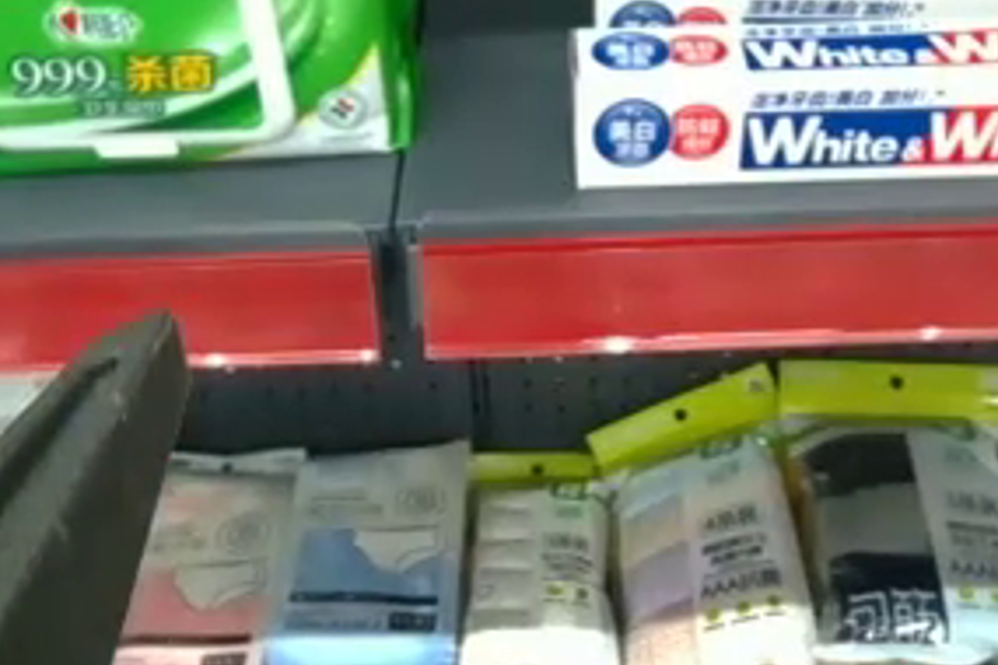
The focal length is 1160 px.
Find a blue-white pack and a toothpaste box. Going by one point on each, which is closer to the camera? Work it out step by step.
Blue-white pack: pixel (362, 652), depth ≈ 74.7 cm
Toothpaste box: pixel (789, 99), depth ≈ 39.5 cm
Comparison: 39.5 < 74.7
Answer: toothpaste box
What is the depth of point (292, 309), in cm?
40.2
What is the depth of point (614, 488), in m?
0.85
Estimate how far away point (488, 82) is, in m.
0.48
